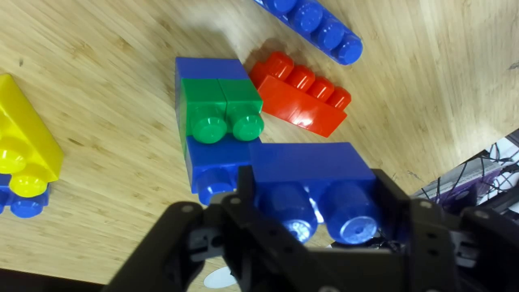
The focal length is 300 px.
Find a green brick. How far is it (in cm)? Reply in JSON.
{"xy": [244, 120], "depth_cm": 23.9}
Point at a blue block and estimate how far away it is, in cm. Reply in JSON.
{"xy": [321, 172], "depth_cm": 15.2}
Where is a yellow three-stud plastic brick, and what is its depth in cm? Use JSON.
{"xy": [31, 152], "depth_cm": 25.5}
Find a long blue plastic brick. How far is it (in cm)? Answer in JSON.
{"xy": [26, 206], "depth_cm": 30.0}
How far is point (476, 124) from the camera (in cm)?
51.3
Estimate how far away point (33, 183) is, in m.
0.262
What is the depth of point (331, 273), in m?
0.076
